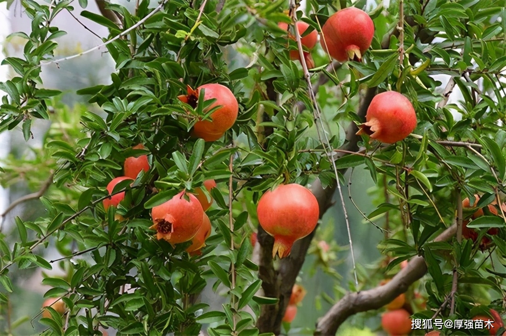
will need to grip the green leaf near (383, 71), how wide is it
Roughly 1.6 cm.
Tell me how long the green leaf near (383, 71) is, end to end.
Roughly 5.9 cm.
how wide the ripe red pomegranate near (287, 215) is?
Roughly 7.9 cm.
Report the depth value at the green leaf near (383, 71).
Roughly 97.0 cm.
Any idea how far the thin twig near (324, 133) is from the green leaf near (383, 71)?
Roughly 13.2 cm.
